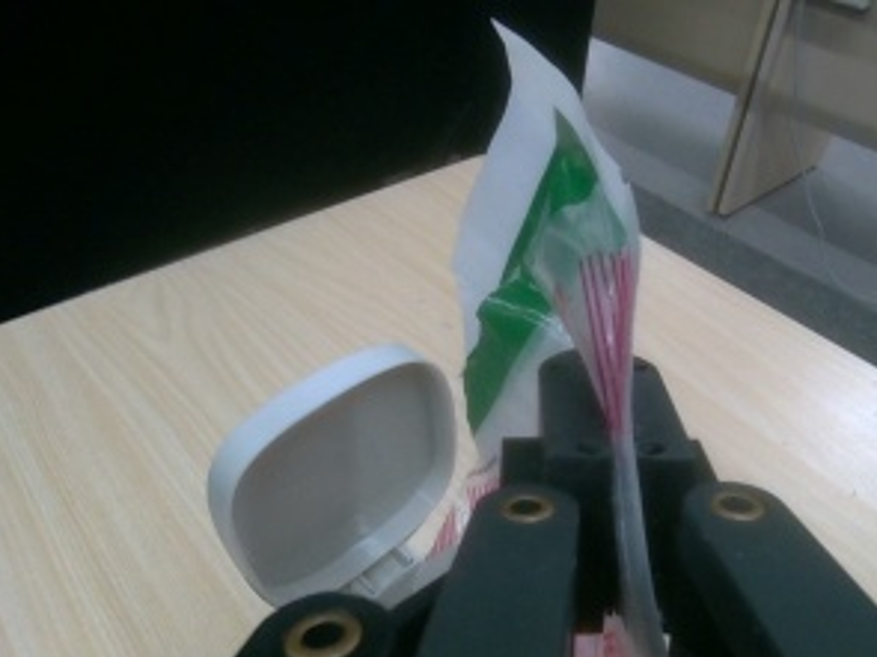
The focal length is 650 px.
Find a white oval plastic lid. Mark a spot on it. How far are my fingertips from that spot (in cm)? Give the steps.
Where the fingertips would meet: pixel (582, 395), depth ≈ 11.2 cm
White oval plastic lid: pixel (334, 468), depth ≈ 18.3 cm
Forward = object depth − fingertip depth = 18.3 − 11.2 = 7.1 cm
Right of the fingertips ≈ -6.5 cm
Down from the fingertips ≈ 2.5 cm
Distance = √(forward² + right² + down²) = √(7.1² + (-6.5)² + 2.5²) = 9.9 cm
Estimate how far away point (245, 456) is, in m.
0.15
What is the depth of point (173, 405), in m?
0.39
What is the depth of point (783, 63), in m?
1.56
